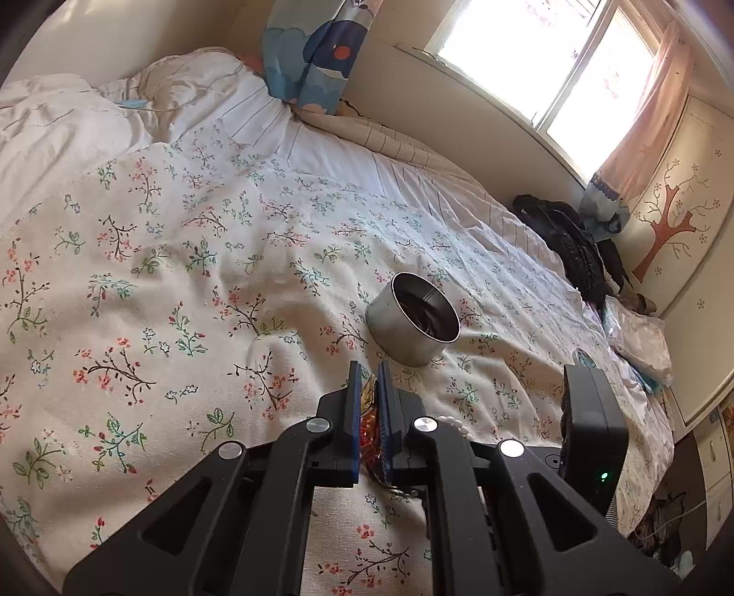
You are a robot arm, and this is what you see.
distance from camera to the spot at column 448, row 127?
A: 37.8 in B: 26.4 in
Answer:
A
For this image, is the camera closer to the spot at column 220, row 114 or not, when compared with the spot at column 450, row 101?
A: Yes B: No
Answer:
A
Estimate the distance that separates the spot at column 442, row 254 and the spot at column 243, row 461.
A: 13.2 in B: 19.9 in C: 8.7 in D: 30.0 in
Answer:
B
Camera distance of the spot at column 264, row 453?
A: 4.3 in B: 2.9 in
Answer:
B
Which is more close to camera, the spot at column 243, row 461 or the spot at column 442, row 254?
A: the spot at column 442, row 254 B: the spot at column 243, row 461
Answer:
B
